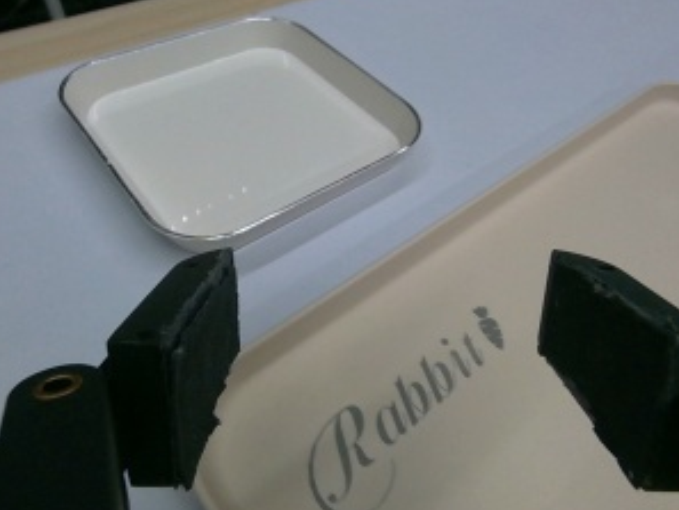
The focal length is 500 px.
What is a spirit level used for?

It is used to check whether a surface is level or upright.

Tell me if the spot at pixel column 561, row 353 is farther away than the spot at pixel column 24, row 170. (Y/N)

N.

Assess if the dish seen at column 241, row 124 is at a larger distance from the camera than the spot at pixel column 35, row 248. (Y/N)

Y.

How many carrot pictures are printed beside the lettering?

One

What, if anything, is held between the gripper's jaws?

Nothing

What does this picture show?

A black gripper is open above a cream tray printed with lettering and a carrot, with a white, metallic-rimmed dish on the pale surface nearby.

